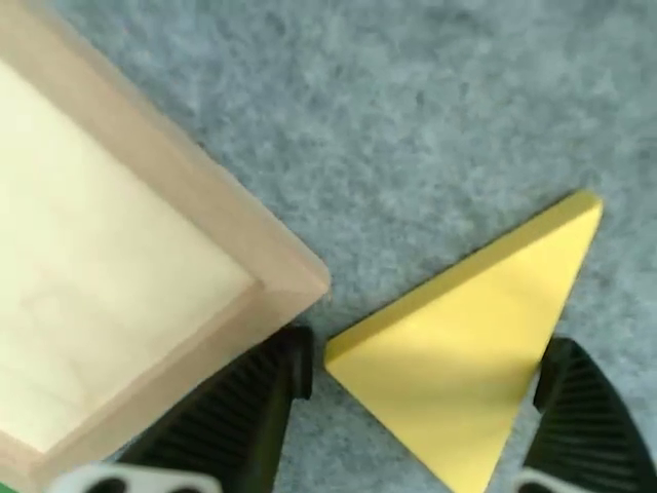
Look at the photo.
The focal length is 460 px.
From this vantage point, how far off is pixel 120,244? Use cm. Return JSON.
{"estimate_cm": 10.5}
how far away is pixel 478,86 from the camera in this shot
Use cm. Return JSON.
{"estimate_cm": 8.7}
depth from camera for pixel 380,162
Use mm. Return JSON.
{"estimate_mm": 94}
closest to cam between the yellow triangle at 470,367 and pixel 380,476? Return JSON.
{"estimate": "yellow triangle at 470,367"}
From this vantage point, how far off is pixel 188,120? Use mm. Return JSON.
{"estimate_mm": 92}
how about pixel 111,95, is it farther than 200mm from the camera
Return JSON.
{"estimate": false}
